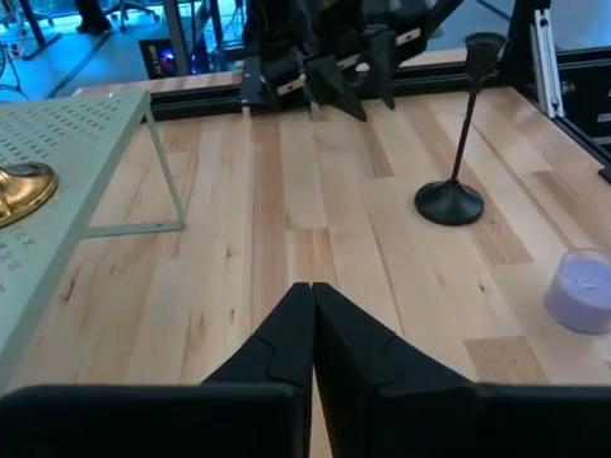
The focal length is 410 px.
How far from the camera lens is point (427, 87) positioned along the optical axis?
0.669 m

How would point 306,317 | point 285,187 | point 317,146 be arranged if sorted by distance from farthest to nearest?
point 317,146 → point 285,187 → point 306,317

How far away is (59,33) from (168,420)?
4938mm

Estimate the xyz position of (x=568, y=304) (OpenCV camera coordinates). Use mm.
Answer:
(195, 56, 319)

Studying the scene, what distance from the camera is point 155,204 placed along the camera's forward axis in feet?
1.591

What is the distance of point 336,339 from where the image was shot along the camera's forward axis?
0.077m

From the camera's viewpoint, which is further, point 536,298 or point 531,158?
point 531,158

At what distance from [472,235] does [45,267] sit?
36.6cm

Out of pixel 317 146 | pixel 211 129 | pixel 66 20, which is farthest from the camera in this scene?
pixel 66 20

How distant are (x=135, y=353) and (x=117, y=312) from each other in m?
0.052

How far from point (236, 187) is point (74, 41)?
4373mm

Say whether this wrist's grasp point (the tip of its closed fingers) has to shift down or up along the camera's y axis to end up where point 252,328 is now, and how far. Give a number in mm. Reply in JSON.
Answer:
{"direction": "down", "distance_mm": 63}

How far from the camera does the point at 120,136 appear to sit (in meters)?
0.289

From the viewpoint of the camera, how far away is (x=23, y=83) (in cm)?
310.0

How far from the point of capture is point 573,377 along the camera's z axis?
11.72 inches

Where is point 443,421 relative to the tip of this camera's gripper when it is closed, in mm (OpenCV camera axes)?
(11, -2, -69)

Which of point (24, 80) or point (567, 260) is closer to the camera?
point (567, 260)

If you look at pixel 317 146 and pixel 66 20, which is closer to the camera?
pixel 317 146

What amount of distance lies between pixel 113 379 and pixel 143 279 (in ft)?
0.355

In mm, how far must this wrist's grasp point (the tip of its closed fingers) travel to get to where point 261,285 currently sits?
272

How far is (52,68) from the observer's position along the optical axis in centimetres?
331.0

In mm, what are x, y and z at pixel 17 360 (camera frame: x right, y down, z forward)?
(-120, 55, 161)

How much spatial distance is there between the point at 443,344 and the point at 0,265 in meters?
0.296

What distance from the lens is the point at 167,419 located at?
34 mm

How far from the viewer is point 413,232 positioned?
0.424 metres

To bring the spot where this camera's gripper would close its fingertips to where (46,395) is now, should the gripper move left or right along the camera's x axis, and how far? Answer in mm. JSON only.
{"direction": "left", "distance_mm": 24}

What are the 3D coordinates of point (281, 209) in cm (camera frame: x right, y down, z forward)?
(-2.7, -2.2, 46.4)
